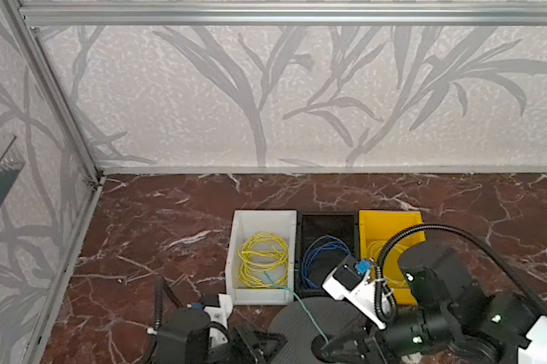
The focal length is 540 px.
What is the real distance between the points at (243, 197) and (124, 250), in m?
0.271
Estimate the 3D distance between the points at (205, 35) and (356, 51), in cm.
28.9
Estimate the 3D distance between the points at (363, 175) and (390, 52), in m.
0.292
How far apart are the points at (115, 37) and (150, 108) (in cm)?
16.9
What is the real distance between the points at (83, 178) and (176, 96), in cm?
31.7
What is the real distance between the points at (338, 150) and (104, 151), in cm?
53.1
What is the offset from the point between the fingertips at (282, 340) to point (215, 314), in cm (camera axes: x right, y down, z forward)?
-9.8, -4.9, -4.1
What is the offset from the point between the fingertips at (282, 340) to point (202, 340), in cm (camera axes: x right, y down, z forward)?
-8.8, -3.7, -16.7
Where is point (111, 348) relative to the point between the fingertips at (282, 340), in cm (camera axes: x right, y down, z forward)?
-31.3, 3.6, 10.2
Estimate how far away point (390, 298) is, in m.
0.671
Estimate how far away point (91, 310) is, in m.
1.015
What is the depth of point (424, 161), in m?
1.269
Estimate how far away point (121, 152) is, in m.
1.240
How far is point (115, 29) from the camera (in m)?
1.008
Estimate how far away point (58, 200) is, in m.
1.149
